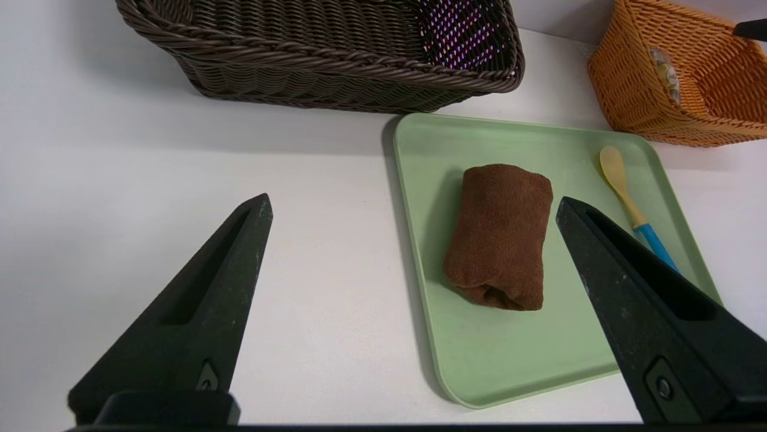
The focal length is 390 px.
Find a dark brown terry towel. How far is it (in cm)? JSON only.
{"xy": [494, 260], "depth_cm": 29.5}
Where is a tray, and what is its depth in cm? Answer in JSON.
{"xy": [510, 354], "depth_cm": 33.2}
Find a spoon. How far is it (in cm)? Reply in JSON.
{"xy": [611, 159], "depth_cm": 46.9}
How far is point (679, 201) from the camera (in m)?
0.51
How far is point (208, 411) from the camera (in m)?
0.06
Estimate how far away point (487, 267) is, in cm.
29.6
